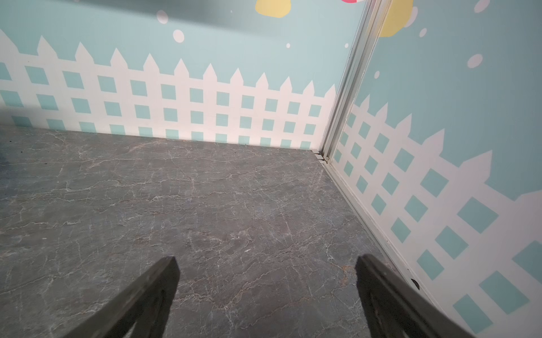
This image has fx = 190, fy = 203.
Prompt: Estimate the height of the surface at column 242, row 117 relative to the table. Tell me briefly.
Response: It's 53 mm up.

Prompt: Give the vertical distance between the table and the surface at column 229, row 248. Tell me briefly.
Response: Its height is 0 mm.

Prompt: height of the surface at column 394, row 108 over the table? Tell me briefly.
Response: Its height is 157 mm.

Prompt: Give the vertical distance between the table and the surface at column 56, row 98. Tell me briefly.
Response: It's 50 mm up.

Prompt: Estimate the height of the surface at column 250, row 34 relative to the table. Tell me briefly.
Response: Its height is 223 mm.

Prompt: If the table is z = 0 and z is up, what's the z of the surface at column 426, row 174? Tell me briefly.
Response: It's 94 mm up.

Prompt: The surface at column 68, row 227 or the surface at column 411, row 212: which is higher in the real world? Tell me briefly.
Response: The surface at column 411, row 212 is higher.

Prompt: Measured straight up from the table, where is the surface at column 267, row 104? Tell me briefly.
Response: It's 91 mm up.

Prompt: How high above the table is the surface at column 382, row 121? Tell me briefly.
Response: Its height is 127 mm.

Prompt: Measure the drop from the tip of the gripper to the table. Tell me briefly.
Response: The drop is 127 mm.

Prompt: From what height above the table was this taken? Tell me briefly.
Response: It's 218 mm up.

